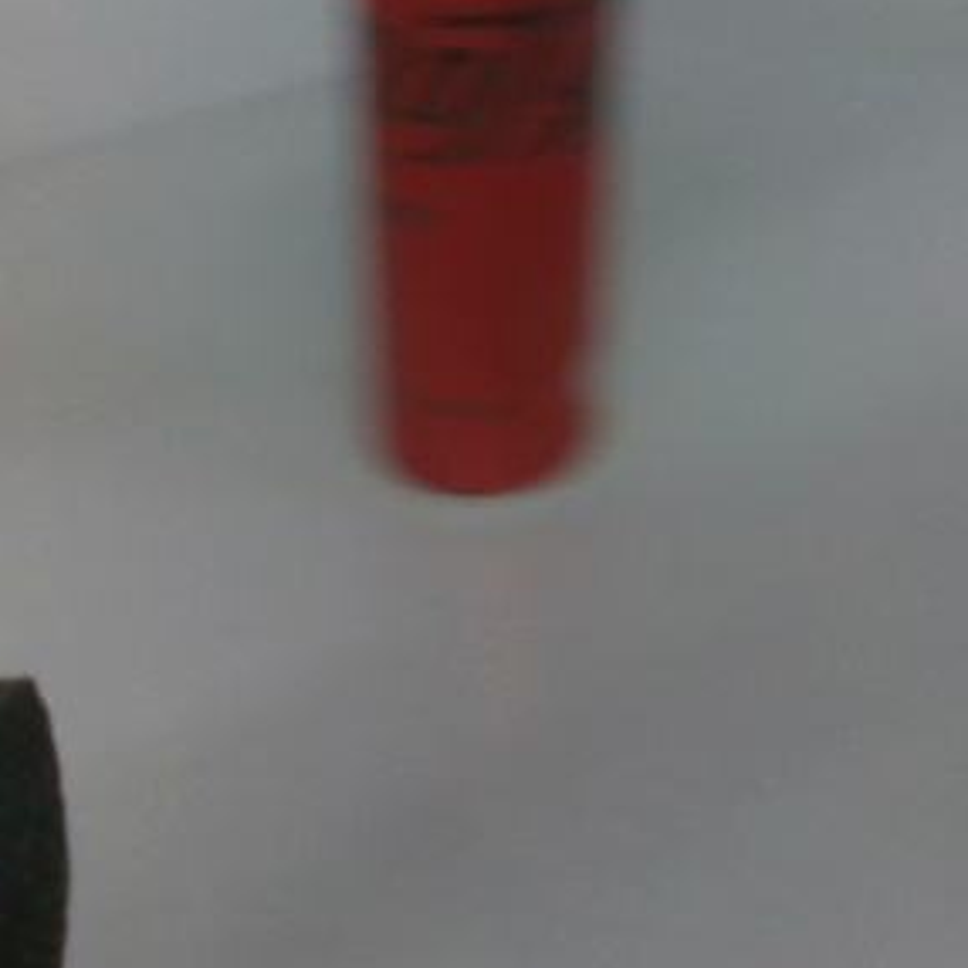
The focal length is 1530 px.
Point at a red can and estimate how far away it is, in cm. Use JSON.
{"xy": [485, 133], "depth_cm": 30.9}
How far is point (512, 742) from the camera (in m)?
0.31
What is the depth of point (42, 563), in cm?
36.8
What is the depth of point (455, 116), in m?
0.31
